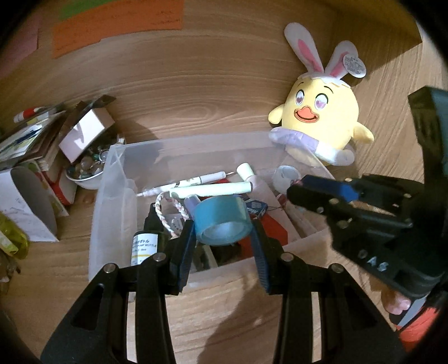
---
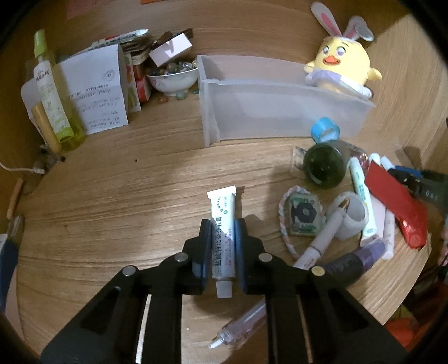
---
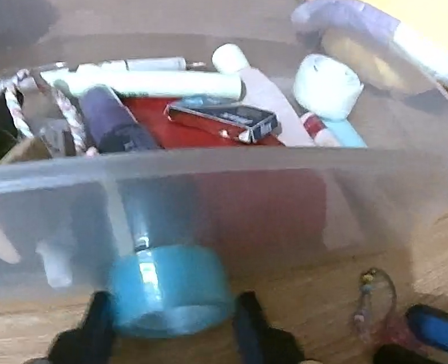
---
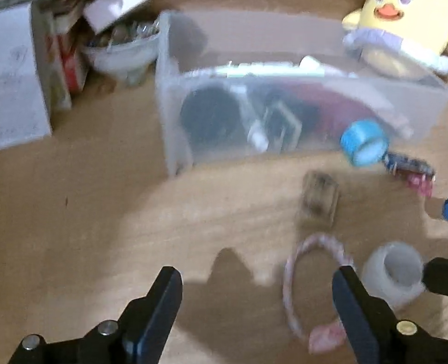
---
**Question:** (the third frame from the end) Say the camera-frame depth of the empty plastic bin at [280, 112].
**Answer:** 18.0 centimetres

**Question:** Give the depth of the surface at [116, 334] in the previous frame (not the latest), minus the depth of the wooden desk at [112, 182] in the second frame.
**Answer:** -4.2 centimetres

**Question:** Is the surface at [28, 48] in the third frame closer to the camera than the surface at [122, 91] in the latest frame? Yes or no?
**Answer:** yes

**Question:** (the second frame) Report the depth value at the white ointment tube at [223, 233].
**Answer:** 10.8 centimetres

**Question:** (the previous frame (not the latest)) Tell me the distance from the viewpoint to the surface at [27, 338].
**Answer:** 10.3 centimetres

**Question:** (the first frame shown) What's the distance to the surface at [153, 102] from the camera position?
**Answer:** 23.8 centimetres

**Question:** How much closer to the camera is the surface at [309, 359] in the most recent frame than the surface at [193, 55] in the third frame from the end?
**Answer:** 17.0 centimetres

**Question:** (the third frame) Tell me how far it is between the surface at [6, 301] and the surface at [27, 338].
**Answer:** 1.7 centimetres

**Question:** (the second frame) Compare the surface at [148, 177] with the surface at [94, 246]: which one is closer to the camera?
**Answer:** the surface at [94, 246]

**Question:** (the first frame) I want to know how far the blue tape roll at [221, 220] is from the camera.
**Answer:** 9.9 centimetres

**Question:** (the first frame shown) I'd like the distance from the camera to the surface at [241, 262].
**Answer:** 10.6 centimetres

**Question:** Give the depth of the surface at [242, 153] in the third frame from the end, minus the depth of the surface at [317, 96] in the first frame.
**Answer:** -3.3 centimetres

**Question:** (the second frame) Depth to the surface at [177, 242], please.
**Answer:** 12.3 centimetres

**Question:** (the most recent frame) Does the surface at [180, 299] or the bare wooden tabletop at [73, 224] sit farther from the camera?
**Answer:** the bare wooden tabletop at [73, 224]

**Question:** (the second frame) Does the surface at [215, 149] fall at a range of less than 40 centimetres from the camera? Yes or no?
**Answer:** yes

